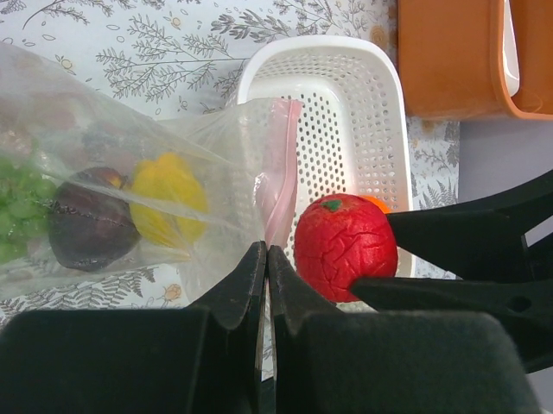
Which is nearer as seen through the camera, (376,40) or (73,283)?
(73,283)

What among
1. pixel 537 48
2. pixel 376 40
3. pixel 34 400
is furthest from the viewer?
pixel 537 48

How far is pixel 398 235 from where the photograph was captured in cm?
23.6

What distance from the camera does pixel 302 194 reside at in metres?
0.46

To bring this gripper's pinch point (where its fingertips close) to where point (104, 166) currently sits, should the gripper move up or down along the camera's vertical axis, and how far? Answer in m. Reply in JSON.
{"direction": "up", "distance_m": 0.058}

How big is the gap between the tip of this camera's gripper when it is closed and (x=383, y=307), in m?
0.09

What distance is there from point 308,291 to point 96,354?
6.6cm

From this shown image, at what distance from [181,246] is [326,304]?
0.28 meters

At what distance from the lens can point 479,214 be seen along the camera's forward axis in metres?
0.20

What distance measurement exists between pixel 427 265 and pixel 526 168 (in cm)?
25.8

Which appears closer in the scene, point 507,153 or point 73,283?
point 73,283

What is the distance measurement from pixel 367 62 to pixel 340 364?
0.43 meters

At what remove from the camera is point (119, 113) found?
32.6 cm

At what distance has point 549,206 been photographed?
18.7 cm

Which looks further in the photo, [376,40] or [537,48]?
[537,48]

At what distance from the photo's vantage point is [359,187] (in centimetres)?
50.0

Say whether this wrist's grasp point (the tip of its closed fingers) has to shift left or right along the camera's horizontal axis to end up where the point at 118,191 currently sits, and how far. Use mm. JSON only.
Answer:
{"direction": "left", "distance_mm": 133}

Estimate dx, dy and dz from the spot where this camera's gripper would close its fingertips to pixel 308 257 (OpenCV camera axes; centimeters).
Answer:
(2.5, 1.1, 5.6)

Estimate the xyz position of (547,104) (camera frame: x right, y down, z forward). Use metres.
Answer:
(0.459, -0.174, 0.553)

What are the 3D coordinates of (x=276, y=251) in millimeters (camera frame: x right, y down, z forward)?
(2, 16, 129)

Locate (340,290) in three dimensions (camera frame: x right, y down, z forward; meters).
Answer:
(0.042, 0.047, 0.201)

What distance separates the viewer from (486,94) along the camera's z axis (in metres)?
0.42

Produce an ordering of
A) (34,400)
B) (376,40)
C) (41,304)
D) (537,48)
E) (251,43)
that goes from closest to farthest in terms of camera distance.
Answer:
(34,400), (41,304), (251,43), (376,40), (537,48)

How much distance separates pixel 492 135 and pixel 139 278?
2.279 feet

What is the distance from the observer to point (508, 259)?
0.690 ft

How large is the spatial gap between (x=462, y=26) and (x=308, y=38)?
235 millimetres

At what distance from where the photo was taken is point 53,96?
0.30m
